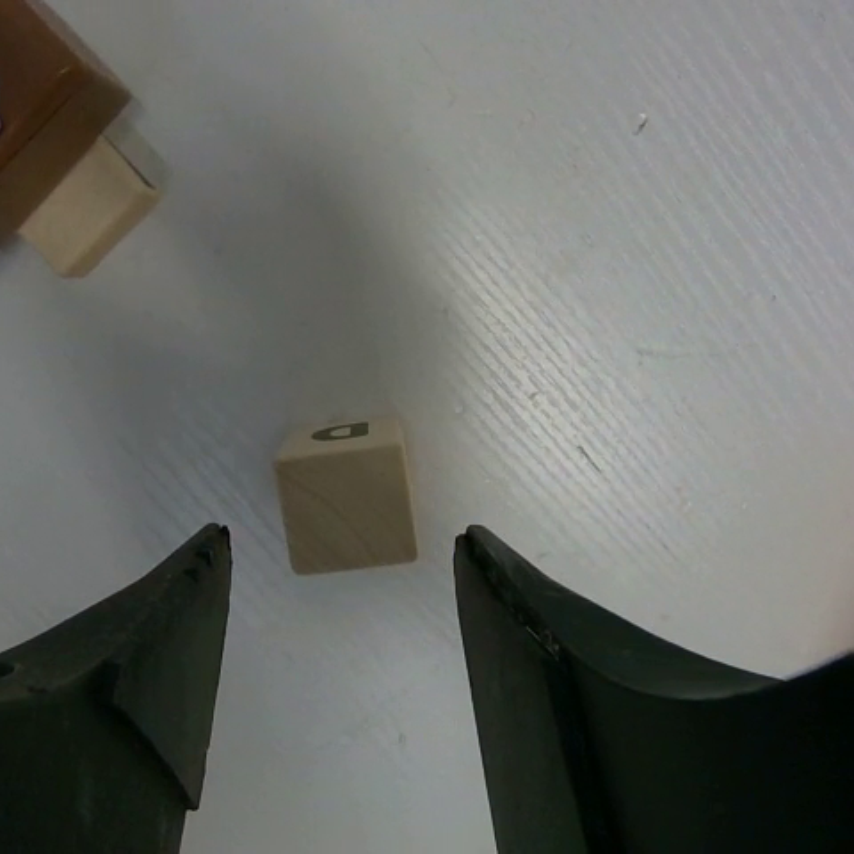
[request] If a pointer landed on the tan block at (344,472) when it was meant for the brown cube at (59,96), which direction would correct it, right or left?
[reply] Left.
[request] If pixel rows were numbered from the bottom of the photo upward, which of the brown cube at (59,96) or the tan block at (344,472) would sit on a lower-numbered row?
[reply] The tan block.
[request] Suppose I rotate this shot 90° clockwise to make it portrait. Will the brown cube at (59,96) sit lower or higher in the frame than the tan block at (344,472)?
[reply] Higher.
